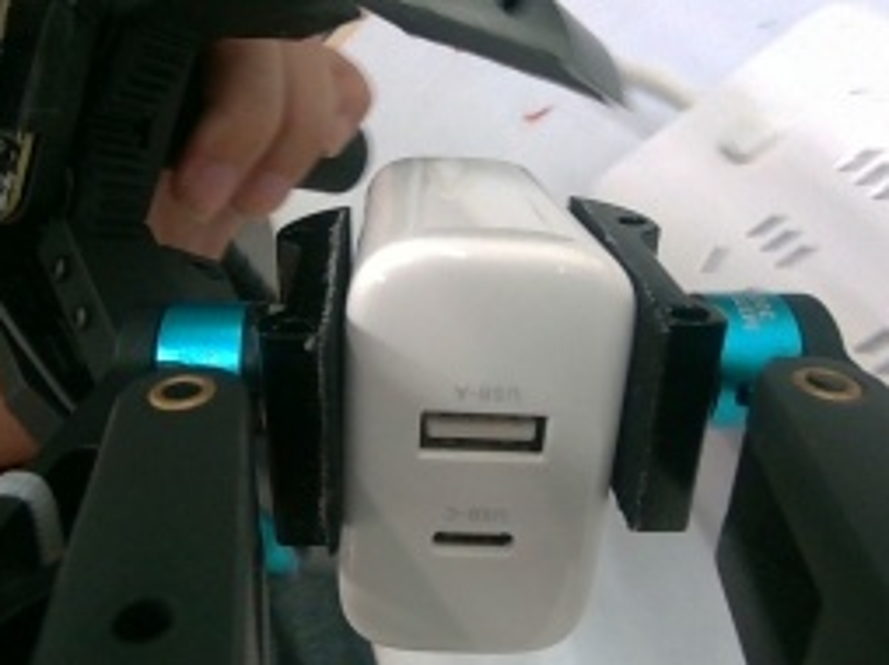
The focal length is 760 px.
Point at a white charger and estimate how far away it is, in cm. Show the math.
Position in the image: (488, 295)
Edges: (348, 402), (618, 410)
Apparent size = √((618 − 348)² + (410 − 402)²) = 270 px
Physical size ≈ 3.2 cm
Depth = focal length × physical size ÷ apparent size = 760 × 3.2 ÷ 270 = 9.0 cm
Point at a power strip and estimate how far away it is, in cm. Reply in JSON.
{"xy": [880, 176], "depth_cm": 17.2}
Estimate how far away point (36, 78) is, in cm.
13.8
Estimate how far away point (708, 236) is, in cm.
19.6
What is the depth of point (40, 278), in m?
0.150
